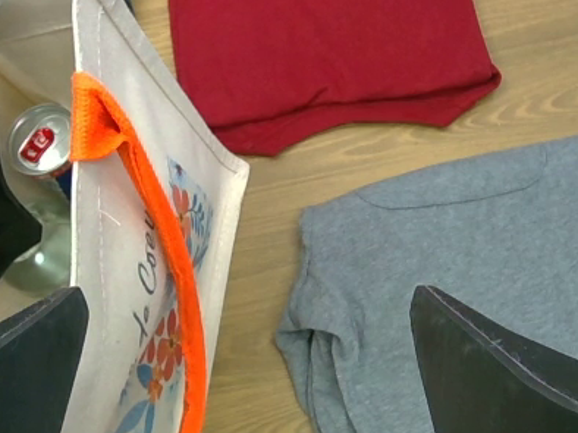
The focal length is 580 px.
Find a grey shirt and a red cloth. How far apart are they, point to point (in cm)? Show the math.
Grey shirt: pixel (525, 231), depth ≈ 41.2 cm
Red cloth: pixel (333, 18), depth ≈ 51.3 cm
Difference across the image ≈ 22.7 cm
Depth difference = 51.3 − 41.2 = 10.1 cm
Straight-line distance = √(difference across the image² + depth difference²) = √(22.7² + 10.1²) = 24.8 cm
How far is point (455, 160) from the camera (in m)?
0.454
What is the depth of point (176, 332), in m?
0.313
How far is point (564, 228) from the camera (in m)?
0.404
